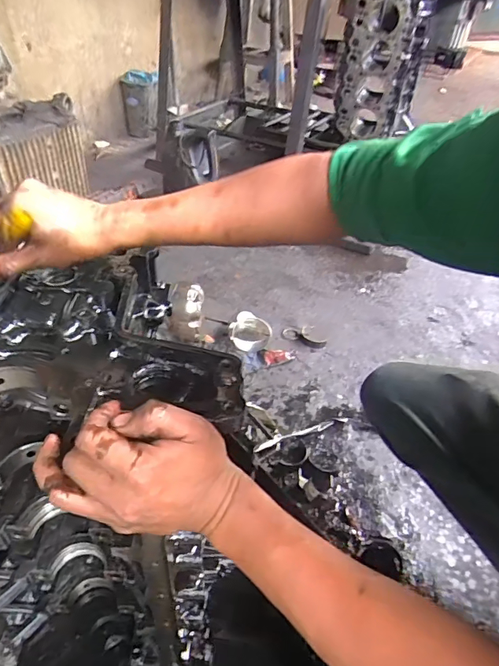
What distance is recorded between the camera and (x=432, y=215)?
32.0 centimetres

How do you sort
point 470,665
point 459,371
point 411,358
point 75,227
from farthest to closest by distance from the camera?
1. point 411,358
2. point 459,371
3. point 75,227
4. point 470,665

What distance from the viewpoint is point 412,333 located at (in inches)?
48.83

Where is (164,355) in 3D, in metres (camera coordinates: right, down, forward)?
(-0.076, 0.020, 0.407)

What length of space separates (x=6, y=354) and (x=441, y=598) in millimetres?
716

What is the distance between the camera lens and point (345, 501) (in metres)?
0.824

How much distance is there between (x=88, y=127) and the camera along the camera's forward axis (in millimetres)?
2369

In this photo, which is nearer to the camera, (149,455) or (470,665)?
(470,665)

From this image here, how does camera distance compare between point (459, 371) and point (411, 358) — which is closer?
point (459, 371)

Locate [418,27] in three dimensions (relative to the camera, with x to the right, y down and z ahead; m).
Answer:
(0.595, -1.078, 1.591)

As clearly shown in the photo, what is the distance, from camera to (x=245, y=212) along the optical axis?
41.6 centimetres

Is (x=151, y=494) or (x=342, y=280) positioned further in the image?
(x=342, y=280)

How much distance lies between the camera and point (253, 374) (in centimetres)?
106.5

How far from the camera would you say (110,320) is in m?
0.488

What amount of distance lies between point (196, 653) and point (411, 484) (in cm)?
47.8

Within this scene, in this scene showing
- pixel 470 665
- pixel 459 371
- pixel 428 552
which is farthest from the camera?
pixel 428 552

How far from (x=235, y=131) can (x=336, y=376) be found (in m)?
1.468

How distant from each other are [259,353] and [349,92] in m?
1.176

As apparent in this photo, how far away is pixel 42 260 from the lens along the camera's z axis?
409 mm

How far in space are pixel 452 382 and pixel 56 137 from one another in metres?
1.357

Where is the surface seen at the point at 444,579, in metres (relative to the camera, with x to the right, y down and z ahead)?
(0.314, 0.398, 0.728)

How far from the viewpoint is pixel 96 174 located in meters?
2.091

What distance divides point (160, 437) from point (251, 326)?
0.861m
